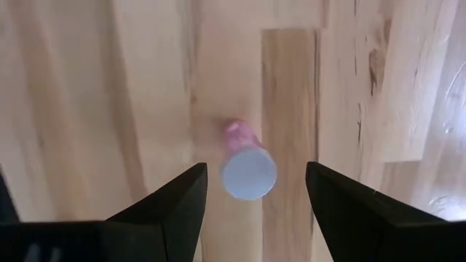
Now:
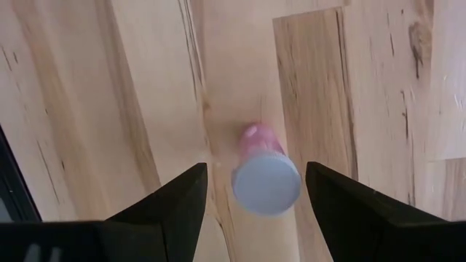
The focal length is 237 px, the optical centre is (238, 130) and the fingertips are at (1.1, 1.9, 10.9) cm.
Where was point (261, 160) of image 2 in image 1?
[247, 154]
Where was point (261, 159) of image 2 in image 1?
[247, 152]
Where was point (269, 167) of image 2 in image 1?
[253, 160]
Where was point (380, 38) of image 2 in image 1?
[346, 59]
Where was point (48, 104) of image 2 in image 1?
[32, 88]
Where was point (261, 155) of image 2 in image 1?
[247, 149]
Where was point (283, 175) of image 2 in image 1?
[264, 167]
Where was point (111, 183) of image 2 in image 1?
[94, 172]
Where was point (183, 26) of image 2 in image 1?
[180, 25]
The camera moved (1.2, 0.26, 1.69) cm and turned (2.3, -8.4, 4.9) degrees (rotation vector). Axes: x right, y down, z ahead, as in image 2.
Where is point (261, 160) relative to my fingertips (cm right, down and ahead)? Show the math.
In image 1: (247, 154)
Lens distortion: small
Corrected for the turn = (247, 154) rotated by (-2.3, 8.4, -4.9) degrees = (285, 162)
Shift in x = 285 - 261 = 24 px
Pixels from centre = 285 - 238 = 47 px
Depth = (focal length × move right - pixels from centre × move ahead) / shift = (237 × 1.2 - 47 × 1.69) / 24 = (284.4 - 79.43) / 24 = 204.97 / 24 = 8.5 cm
Right of the camera = (x - centre x) × depth / focal length = (261 - 238) × 8.5 / 237 = 0.8 cm
Down from the camera = (y - centre y) × depth / focal length = (160 - 130) × 8.5 / 237 = 1.1 cm
From the fingertips = (right, down, depth) - fingertips = (0.8, 1.1, 8.5) - (1.1, 1.9, 10.9) = (-0.3, -0.8, -2.4) cm
Between the fingers? maybe
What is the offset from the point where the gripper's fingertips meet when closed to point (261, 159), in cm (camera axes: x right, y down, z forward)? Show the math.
In image 1: (247, 152)
Lens distortion: small
Corrected for the turn = (247, 152) rotated by (-2.3, 8.4, -4.9) degrees = (285, 160)
Shift in x = 285 - 261 = 24 px
Pixels from centre = 285 - 238 = 47 px
Depth = (focal length × move right - pixels from centre × move ahead) / shift = (237 × 1.2 - 47 × 1.69) / 24 = (284.4 - 79.43) / 24 = 204.97 / 24 = 8.5 cm
Right of the camera = (x - centre x) × depth / focal length = (261 - 238) × 8.5 / 237 = 0.8 cm
Down from the camera = (y - centre y) × depth / focal length = (159 - 130) × 8.5 / 237 = 1.0 cm
From the fingertips = (right, down, depth) - fingertips = (0.8, 1.0, 8.5) - (1.1, 1.9, 10.9) = (-0.3, -0.9, -2.4) cm
Between the fingers? maybe
